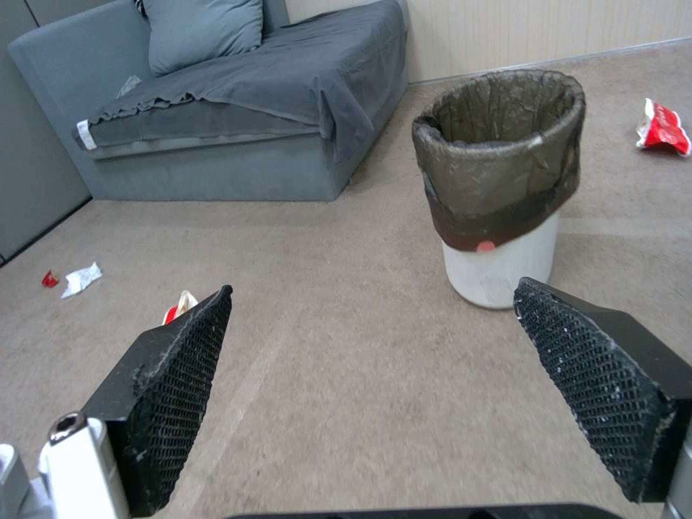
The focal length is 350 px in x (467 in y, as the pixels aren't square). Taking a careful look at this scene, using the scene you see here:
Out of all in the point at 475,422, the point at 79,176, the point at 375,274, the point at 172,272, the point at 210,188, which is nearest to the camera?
the point at 475,422

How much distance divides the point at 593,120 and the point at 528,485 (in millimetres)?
890

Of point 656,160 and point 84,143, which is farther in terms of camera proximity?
point 84,143

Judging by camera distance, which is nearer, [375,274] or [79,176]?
[375,274]

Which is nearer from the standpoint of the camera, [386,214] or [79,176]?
[386,214]

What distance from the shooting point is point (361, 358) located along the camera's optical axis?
2.130 feet

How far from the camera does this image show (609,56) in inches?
48.28

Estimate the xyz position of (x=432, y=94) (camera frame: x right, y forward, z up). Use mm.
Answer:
(370, 1447, 534)

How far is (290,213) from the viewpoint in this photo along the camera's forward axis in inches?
42.47

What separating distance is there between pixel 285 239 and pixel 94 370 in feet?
1.666

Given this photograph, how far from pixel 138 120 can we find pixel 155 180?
0.707 ft

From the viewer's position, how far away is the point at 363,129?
37.87 inches

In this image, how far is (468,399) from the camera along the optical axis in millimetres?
540

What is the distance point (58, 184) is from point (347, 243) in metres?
1.465

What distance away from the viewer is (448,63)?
1477mm

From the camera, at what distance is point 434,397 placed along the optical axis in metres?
0.561

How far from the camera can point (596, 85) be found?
1.117 metres

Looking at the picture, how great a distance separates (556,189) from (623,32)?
107.7 centimetres

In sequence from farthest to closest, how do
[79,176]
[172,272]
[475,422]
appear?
[79,176] → [172,272] → [475,422]

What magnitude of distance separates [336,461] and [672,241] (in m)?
0.667

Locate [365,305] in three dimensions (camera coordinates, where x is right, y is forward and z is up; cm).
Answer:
(4.7, 74.1, -6.2)

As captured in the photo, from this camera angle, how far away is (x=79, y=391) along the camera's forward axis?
0.772 m

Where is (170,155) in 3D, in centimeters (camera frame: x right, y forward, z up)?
(-63.1, 128.0, 30.4)
